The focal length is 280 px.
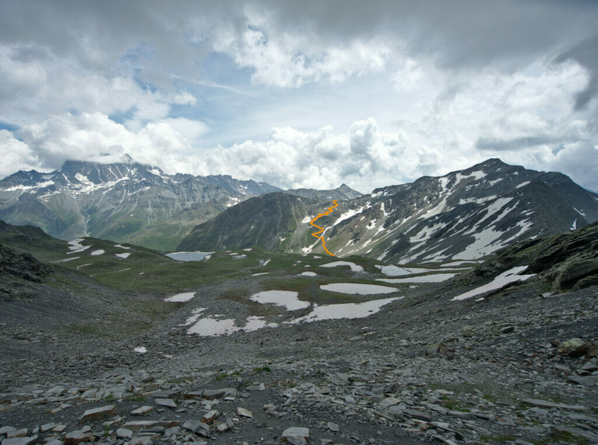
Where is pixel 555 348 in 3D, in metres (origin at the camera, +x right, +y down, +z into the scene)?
(12.31, 6.04, 13.58)

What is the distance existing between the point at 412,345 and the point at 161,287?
6280 centimetres

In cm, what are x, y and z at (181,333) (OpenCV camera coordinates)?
(-1350, 1276, 3247)

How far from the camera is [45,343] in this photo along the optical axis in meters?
23.2

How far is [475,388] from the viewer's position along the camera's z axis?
38.1 feet

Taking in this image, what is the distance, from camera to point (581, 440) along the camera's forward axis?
25.1ft

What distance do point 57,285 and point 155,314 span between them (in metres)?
14.0

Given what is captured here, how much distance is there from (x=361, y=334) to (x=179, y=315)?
26.9 metres

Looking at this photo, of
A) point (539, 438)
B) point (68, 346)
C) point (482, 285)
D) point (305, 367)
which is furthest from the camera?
point (482, 285)

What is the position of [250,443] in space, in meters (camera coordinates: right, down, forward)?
(-1.38, 6.35, 8.13)

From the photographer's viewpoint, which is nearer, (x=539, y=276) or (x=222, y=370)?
(x=222, y=370)

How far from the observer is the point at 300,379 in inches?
527

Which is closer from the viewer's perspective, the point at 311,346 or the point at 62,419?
the point at 62,419

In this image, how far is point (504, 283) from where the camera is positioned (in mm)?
29969

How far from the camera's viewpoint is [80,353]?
22.3m

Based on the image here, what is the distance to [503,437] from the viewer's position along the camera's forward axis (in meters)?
7.99

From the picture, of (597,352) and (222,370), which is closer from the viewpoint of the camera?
(597,352)

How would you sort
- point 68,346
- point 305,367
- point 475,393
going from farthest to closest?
point 68,346 > point 305,367 > point 475,393

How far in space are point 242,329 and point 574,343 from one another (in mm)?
30465

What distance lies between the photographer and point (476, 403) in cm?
1031

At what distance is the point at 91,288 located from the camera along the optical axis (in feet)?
160

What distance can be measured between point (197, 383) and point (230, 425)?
4.98 metres

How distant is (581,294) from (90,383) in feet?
97.1
